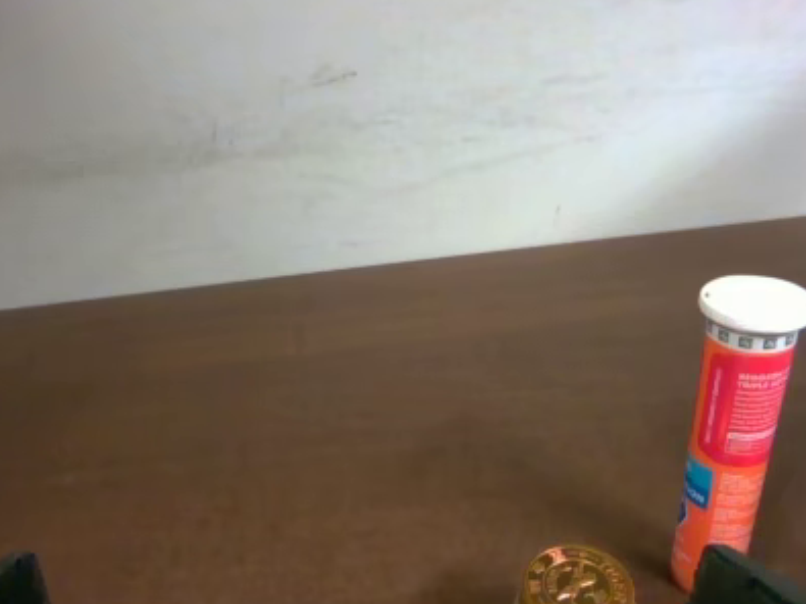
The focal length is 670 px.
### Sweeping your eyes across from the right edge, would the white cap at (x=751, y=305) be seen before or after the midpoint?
before

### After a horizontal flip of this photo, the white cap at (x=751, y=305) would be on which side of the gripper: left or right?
left

